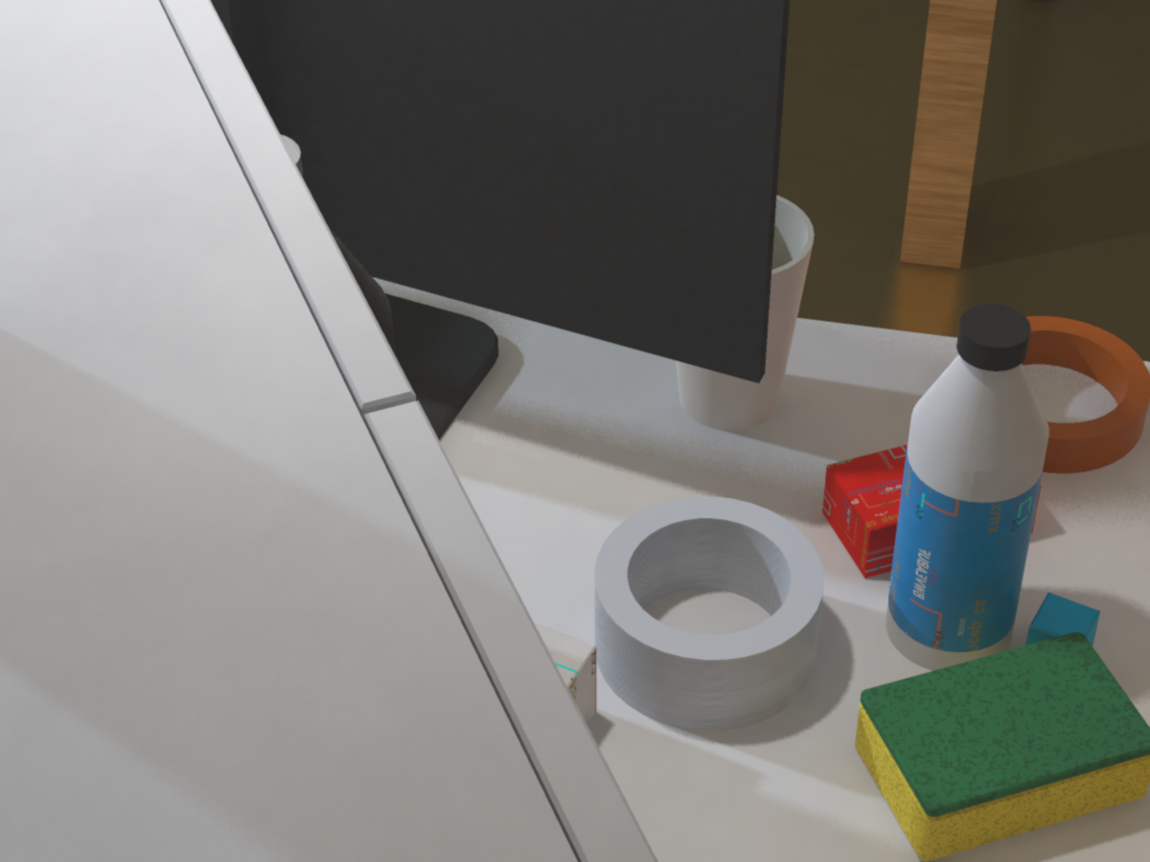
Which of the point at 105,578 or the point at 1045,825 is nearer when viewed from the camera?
the point at 105,578

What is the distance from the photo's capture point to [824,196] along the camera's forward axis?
2733mm

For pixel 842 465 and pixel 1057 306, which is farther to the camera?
pixel 1057 306

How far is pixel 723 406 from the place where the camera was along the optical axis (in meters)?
1.15

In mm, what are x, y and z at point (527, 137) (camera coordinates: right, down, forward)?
(-22, -135, 1011)

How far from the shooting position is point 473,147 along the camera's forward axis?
1029mm

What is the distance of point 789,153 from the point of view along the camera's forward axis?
2.80 m

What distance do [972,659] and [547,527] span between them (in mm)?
224

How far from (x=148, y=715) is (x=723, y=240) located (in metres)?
0.58

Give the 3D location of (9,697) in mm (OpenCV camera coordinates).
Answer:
(-120, 56, 464)

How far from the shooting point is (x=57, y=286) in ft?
1.87

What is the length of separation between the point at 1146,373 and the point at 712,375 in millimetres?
232

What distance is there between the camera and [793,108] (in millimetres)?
2881

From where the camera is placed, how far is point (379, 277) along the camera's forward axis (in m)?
1.11

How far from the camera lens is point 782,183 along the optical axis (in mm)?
2755

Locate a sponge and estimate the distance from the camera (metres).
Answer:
[1003, 745], 0.956 metres

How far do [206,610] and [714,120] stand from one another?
0.53 m
